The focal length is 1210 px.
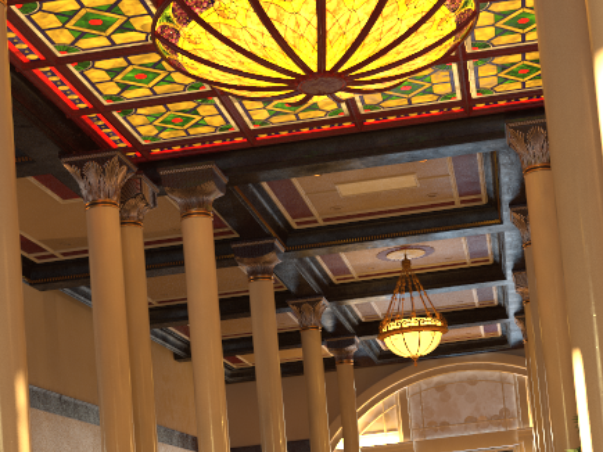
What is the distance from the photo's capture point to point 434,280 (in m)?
21.5

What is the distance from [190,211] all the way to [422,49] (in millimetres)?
3940

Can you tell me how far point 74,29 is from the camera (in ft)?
37.2

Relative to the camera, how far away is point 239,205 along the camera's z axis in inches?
622

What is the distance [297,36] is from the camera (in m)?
10.7

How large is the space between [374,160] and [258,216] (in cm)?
253

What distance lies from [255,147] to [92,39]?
335 cm

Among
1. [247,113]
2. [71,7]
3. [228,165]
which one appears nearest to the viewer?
[71,7]

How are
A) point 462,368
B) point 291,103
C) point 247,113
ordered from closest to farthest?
point 291,103 → point 247,113 → point 462,368

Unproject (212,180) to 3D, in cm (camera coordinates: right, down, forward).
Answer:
(-100, -48, 1407)

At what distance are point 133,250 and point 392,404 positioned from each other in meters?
16.3

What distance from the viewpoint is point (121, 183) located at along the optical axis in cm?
1371

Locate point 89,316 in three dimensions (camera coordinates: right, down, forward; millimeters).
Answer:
(-3625, 1595, 21243)

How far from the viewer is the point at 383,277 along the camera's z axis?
2159cm

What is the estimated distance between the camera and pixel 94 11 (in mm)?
11034

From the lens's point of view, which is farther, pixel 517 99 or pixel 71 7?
pixel 517 99

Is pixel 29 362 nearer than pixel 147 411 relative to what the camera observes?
No

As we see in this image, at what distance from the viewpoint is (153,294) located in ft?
70.2

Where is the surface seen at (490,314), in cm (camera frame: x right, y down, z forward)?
(396, 181, 2500)

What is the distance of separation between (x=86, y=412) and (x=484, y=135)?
9336 millimetres

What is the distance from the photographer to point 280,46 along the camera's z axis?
35.3 ft

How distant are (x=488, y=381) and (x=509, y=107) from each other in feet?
52.9

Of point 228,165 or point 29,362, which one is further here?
point 29,362
